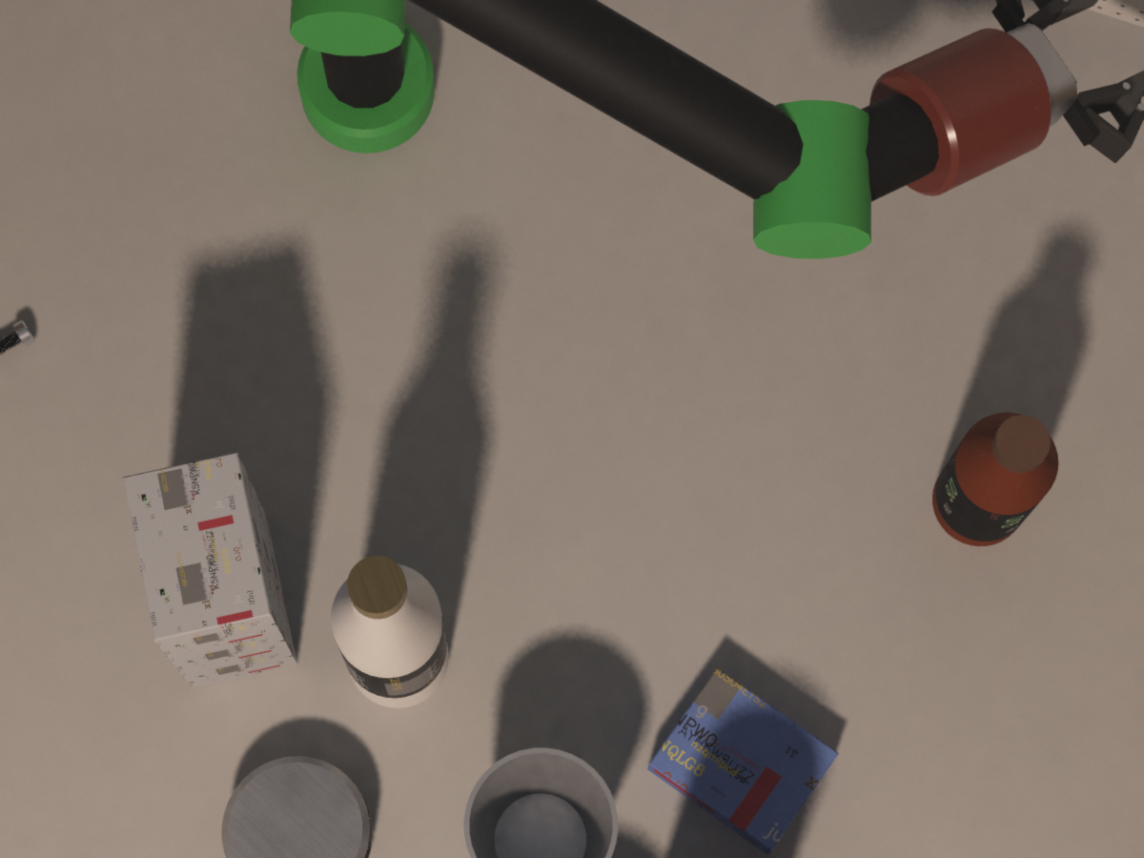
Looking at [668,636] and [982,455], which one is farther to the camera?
[668,636]

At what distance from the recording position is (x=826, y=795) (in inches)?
61.32

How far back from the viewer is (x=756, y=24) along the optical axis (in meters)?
1.68

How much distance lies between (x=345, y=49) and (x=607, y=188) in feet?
0.72

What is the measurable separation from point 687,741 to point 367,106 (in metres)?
0.43

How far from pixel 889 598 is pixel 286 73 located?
49.8 cm

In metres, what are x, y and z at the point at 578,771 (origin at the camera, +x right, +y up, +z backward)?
(0.003, -0.192, -1.484)

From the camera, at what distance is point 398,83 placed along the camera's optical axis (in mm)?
1614

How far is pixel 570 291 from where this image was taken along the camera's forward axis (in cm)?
163.2

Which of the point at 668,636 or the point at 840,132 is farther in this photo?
the point at 668,636

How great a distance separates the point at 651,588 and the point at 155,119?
428 mm

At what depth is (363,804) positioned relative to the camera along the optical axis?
1.52 metres

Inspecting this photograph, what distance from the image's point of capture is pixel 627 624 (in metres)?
1.58

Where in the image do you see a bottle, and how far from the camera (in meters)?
(995, 479), 1.481 meters

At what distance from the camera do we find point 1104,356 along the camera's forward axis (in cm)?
162.7

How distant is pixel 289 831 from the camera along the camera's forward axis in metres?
1.51

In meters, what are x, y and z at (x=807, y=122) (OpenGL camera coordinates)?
(0.126, 0.164, -1.419)

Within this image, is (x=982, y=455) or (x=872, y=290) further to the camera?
(x=872, y=290)
